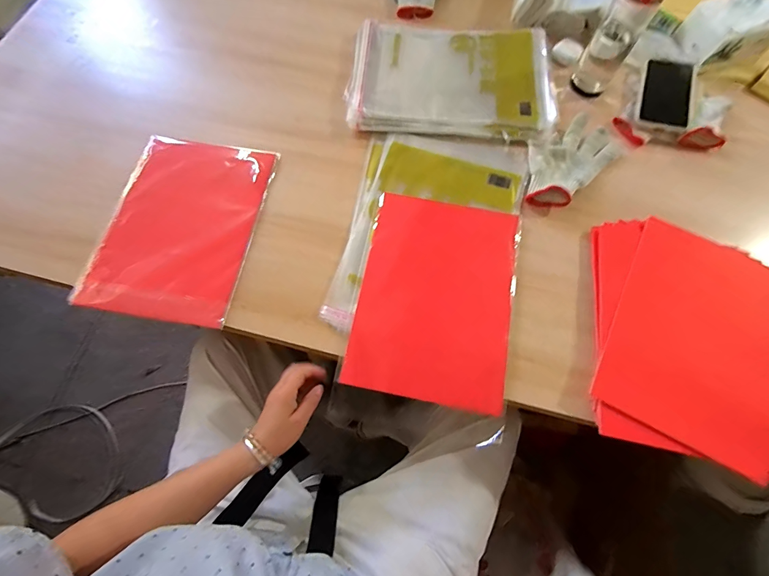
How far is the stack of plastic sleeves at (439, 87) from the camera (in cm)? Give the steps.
Opposite edges: (345, 91), (556, 101)
Actual size parallel to the image plane ≈ 37.2 cm
Size in the image = √((556 - 345)² + (101 - 91)²) = 211 px
Focal length ≈ 370 px
Depth = focal length × actual size / size in the image = 370 × 37.2 / 211 = 65.2 cm
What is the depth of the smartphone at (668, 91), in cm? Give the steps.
Opposite edges: (673, 61), (661, 130)
Actual size parallel to the image plane ≈ 12.3 cm
Size in the image = √((673 - 661)² + (130 - 61)²) = 70 px
Depth = focal length × actual size / size in the image = 370 × 12.3 / 70 = 65.0 cm
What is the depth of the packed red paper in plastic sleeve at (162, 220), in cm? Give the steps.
Opposite edges: (204, 142), (143, 318)
Actual size parallel to the image plane ≈ 27.6 cm
Size in the image = √((204 - 143)² + (318 - 142)²) = 186 px
Depth = focal length × actual size / size in the image = 370 × 27.6 / 186 = 54.9 cm
